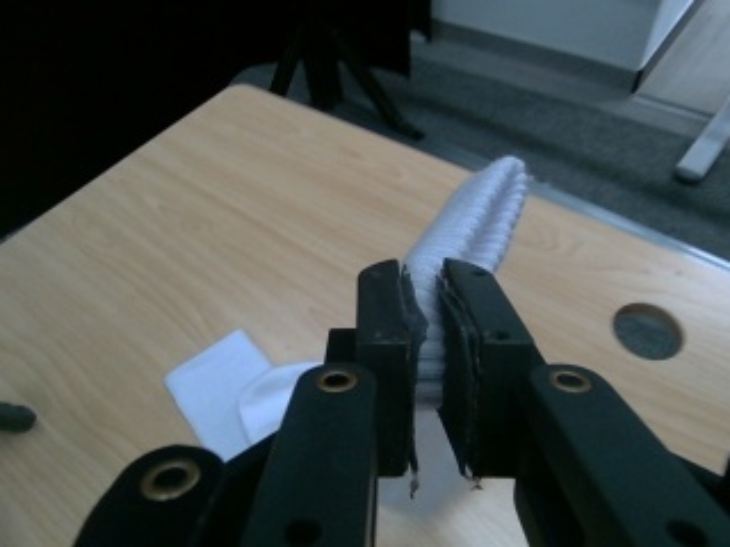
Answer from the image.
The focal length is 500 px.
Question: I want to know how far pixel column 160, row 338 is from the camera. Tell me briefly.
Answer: It's 41.7 centimeters away.

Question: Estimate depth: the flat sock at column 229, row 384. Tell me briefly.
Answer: Its depth is about 38.2 centimeters.

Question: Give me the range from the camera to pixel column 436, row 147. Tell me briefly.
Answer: 162.9 centimeters, roughly.

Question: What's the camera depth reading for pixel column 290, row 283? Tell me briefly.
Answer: I'd estimate 43.4 centimeters.

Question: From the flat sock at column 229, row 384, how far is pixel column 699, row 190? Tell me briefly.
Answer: Straight line: 152.5 centimeters.

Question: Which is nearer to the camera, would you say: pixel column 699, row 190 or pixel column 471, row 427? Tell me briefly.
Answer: Pixel column 471, row 427, I think.

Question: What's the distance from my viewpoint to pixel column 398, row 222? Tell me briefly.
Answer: I'd say 46.5 centimeters.

